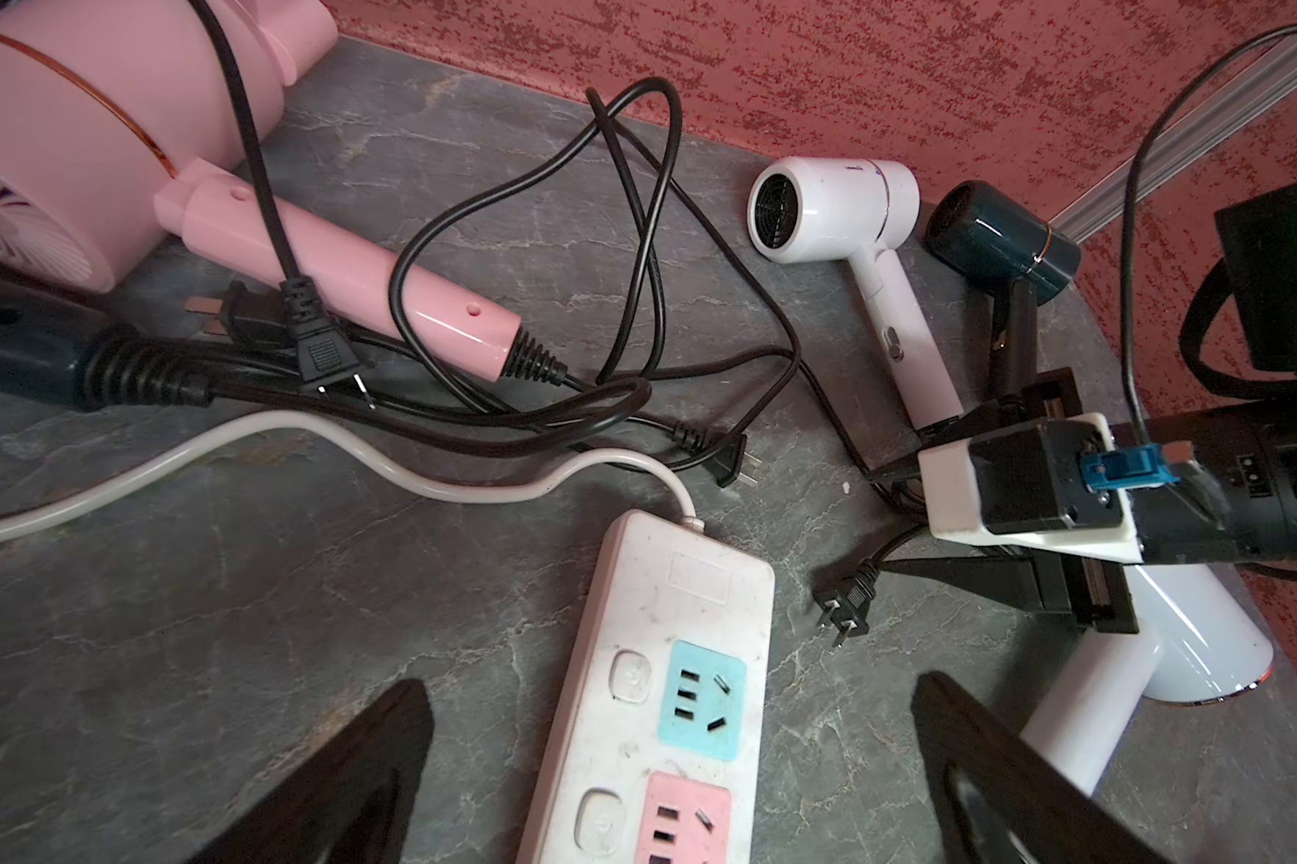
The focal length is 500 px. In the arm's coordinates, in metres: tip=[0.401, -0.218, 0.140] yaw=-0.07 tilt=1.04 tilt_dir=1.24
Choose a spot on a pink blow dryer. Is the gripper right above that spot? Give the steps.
Pink blow dryer: at (84, 134)
Where the gripper would land: (550, 711)
Gap right in the image ~ -0.181 m
Gap up in the image ~ 0.155 m
Image right, in the arm's axes = (cos(yaw), sin(yaw)) = (cos(-0.07), sin(-0.07)) = (0.998, -0.070)
Image up, in the arm's axes = (-sin(yaw), cos(yaw)) = (0.070, 0.998)
Move = gap right * image right + gap up * image up = -0.181 * (0.998, -0.070) + 0.155 * (0.070, 0.998) = (-0.170, 0.167) m
New position = tip + move = (0.401, -0.218) + (-0.170, 0.167) = (0.231, -0.051) m
Distance to move = sqrt((-0.170)**2 + 0.167**2) = 0.238 m
Lined up (within 0.02 m)? 0.238 >= 0.02, so no
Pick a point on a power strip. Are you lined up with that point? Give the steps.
Power strip: at (704, 561)
Where the gripper would land: (550, 711)
Gap right in the image ~ 0.057 m
Gap up in the image ~ 0.054 m
Image right, in the arm's axes = (cos(yaw), sin(yaw)) = (cos(-0.07), sin(-0.07)) = (0.998, -0.070)
Image up, in the arm's axes = (-sin(yaw), cos(yaw)) = (0.070, 0.998)
Move = gap right * image right + gap up * image up = 0.057 * (0.998, -0.070) + 0.054 * (0.070, 0.998) = (0.061, 0.050) m
New position = tip + move = (0.401, -0.218) + (0.061, 0.050) = (0.462, -0.168) m
Distance to move = sqrt(0.061**2 + 0.050**2) = 0.079 m
Lined up (within 0.02 m)? 0.079 >= 0.02, so no
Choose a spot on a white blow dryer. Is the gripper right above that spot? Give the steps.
White blow dryer: at (832, 205)
Where the gripper would land: (550, 711)
Gap right in the image ~ 0.143 m
Gap up in the image ~ 0.276 m
Image right, in the arm's axes = (cos(yaw), sin(yaw)) = (cos(-0.07), sin(-0.07)) = (0.998, -0.070)
Image up, in the arm's axes = (-sin(yaw), cos(yaw)) = (0.070, 0.998)
Move = gap right * image right + gap up * image up = 0.143 * (0.998, -0.070) + 0.276 * (0.070, 0.998) = (0.162, 0.265) m
New position = tip + move = (0.401, -0.218) + (0.162, 0.265) = (0.563, 0.047) m
Distance to move = sqrt(0.162**2 + 0.265**2) = 0.311 m
Lined up (within 0.02 m)? 0.311 >= 0.02, so no
